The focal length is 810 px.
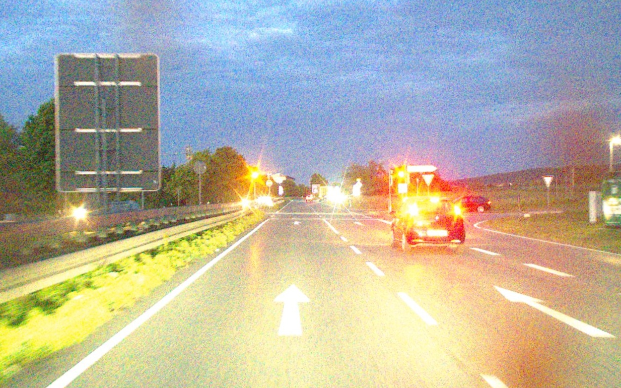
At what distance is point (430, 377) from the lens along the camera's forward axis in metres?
6.87

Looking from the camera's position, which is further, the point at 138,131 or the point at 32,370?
the point at 138,131

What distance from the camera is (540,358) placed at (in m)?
7.63

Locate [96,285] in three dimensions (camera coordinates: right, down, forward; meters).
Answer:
(-2.73, 1.12, 10.42)

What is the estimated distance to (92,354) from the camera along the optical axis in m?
7.67

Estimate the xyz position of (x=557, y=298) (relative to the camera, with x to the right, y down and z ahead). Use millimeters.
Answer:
(3730, 1506, 12221)

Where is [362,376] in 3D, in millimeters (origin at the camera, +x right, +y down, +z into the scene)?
(441, 1482, 6902)

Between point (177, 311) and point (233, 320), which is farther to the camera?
point (177, 311)

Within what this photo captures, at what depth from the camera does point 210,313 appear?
1042cm

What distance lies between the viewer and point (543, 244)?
25.8 m

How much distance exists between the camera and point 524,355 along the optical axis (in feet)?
25.7

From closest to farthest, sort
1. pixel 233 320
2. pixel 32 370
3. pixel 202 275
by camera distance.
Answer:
pixel 32 370 < pixel 233 320 < pixel 202 275

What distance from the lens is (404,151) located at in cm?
6665

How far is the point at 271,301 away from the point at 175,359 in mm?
4194

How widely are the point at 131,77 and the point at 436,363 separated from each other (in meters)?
14.8

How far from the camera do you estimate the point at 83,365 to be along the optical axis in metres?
7.23

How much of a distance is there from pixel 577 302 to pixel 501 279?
3.21 meters

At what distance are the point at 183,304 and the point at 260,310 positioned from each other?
1.19 m

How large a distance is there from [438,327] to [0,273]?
4811mm

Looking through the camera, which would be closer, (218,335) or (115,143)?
(218,335)

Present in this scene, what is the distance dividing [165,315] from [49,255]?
197 centimetres

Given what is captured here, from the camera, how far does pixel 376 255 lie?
20.7 m

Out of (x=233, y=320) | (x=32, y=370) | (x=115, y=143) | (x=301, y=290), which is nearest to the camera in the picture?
(x=32, y=370)
